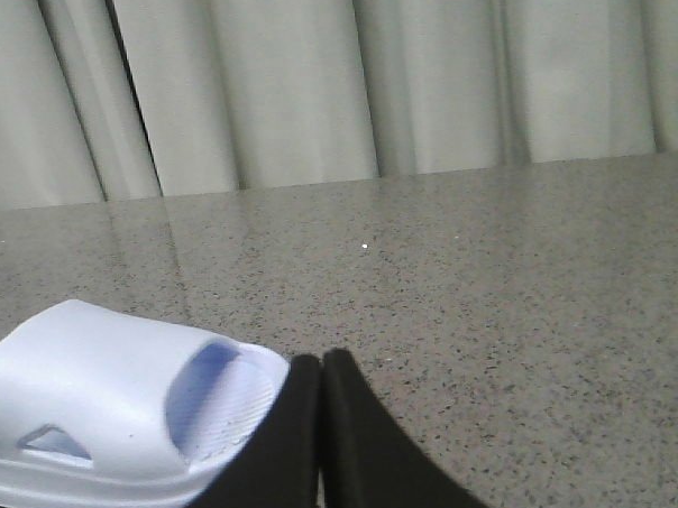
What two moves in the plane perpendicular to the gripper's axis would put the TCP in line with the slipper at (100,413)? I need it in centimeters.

Left: 8.5 cm; down: 6.5 cm.

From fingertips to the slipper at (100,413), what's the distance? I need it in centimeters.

About 13.3 cm.

